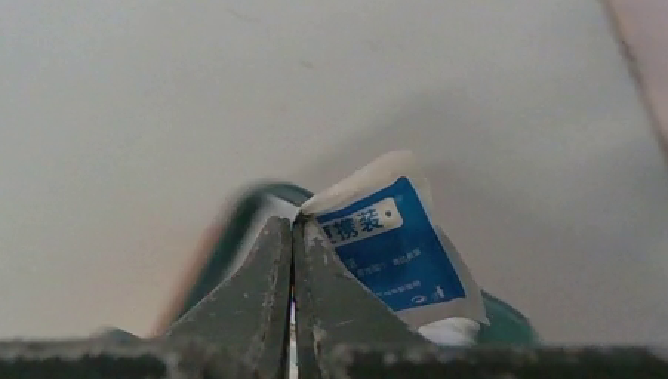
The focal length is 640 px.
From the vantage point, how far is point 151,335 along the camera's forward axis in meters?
0.365

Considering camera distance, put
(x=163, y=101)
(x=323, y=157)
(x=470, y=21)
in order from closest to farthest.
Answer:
1. (x=163, y=101)
2. (x=323, y=157)
3. (x=470, y=21)

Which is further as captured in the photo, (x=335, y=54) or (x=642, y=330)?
(x=642, y=330)

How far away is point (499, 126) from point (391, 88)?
8.4 cm

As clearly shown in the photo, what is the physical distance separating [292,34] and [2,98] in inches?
7.24

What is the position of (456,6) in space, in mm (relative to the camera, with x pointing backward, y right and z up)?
(-459, 88, 132)

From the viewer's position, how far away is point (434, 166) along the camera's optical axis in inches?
17.12

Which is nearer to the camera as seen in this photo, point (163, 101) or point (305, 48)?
point (163, 101)

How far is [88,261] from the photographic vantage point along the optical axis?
0.361 meters

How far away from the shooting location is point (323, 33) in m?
0.425

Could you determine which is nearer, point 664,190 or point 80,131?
point 80,131

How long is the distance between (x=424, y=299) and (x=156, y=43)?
30.2 cm

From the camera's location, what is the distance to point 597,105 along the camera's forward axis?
48.3cm

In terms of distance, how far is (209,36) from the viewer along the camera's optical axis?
40.1 cm

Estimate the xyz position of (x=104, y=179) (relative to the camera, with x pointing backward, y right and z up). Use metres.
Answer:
(-0.370, -0.137, 0.006)

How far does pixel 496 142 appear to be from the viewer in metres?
0.452

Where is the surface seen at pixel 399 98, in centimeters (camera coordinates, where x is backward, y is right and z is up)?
(-43.5, 4.3, 6.2)

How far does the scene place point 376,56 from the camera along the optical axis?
1.424 ft

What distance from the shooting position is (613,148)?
1.579ft

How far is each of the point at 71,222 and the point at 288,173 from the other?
5.23 inches

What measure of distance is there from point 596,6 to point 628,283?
210mm

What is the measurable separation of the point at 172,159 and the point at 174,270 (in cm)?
6.7

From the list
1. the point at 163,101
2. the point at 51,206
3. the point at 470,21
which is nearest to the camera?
the point at 51,206
